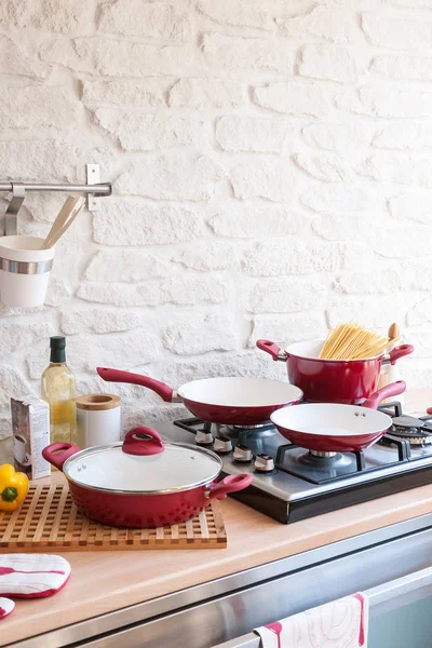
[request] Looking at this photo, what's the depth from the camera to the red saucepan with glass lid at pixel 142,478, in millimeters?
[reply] Approximately 1994 mm
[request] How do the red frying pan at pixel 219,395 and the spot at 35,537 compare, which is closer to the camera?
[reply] The spot at 35,537
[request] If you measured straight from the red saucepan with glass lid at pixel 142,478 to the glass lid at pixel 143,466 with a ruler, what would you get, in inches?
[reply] Approximately 1.2 in
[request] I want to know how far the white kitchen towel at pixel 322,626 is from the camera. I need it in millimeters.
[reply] Approximately 1879 mm
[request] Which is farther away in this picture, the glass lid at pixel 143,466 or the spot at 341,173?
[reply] The spot at 341,173
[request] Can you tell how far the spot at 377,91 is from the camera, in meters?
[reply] Approximately 2.711 m
